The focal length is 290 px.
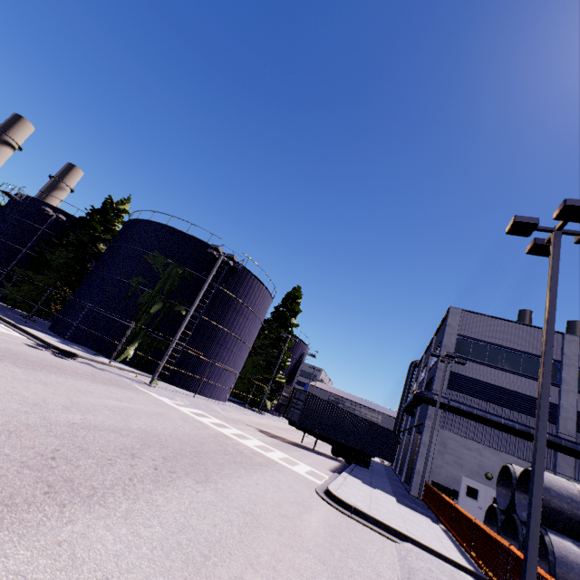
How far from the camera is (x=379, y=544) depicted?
26.3 ft

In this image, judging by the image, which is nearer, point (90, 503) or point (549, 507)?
point (90, 503)

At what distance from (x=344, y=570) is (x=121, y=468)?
486 centimetres

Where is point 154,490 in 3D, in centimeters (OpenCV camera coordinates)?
(-258, 382, 552)

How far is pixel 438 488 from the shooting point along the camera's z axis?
1927 cm

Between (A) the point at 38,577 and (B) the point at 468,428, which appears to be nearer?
(A) the point at 38,577

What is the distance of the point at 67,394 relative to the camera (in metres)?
9.20

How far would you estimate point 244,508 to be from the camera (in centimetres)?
647

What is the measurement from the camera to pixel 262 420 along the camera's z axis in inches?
1133

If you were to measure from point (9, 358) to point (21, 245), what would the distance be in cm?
3143

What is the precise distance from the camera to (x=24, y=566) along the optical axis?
288 cm

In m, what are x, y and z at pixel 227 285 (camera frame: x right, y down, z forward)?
(-5.82, -0.38, 27.17)

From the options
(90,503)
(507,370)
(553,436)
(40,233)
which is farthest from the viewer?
(40,233)

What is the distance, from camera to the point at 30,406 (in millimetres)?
6957

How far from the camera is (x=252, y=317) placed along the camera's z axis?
30.1 metres

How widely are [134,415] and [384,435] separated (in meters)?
22.1

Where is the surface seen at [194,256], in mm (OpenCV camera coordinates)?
(-8592, -2973, 26062)

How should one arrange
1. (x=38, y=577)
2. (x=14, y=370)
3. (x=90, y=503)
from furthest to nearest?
1. (x=14, y=370)
2. (x=90, y=503)
3. (x=38, y=577)

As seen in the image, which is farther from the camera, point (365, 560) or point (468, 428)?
point (468, 428)

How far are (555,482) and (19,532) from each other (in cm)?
1488

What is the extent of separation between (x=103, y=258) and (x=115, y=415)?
74.3ft

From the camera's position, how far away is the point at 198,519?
5172 mm

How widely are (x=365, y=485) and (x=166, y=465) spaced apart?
1229 centimetres
